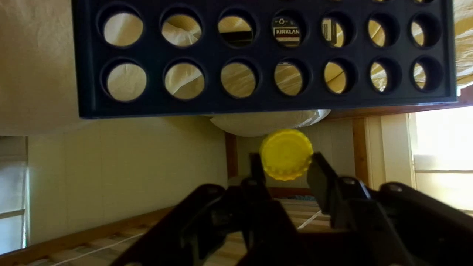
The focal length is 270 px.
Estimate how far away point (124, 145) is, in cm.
156.4
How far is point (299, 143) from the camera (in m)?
0.164
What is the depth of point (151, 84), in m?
0.160
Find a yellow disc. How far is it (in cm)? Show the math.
Pixel: (286, 150)
Opposite edges: (281, 130), (292, 179)
Size in pixels = sqrt((292 - 281)**2 + (179 - 130)**2) = 50 px
True size ~ 3.1 cm
Depth = focal length * true size / size in pixels = 270 * 3.1 / 50 = 16.7 cm
